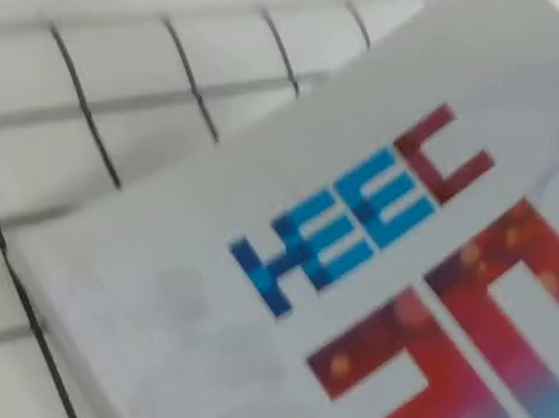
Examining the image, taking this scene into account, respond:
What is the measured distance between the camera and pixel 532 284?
1.198ft

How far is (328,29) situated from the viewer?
46.1cm

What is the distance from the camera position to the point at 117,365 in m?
0.341

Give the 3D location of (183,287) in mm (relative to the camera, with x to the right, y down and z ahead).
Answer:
(-38, 31, 366)

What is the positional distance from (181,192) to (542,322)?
156 millimetres

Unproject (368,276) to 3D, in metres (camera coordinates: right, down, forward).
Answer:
(0.036, 0.027, 0.372)

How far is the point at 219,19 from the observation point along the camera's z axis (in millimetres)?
441

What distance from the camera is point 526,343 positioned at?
1.171 ft

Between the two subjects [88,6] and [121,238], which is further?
[88,6]

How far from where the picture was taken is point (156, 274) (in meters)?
0.366

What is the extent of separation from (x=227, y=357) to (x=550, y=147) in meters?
0.162

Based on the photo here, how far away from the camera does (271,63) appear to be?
1.501 feet

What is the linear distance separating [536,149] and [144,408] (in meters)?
0.193

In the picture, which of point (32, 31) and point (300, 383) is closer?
point (300, 383)

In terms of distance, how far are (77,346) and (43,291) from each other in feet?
0.079

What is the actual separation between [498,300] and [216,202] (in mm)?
122

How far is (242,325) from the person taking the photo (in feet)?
1.189

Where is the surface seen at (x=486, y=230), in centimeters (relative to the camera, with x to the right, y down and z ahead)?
(8.5, 0.9, 37.5)

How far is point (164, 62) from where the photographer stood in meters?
0.432

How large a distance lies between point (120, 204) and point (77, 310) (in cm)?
5.4

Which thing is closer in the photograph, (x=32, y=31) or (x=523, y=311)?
(x=523, y=311)
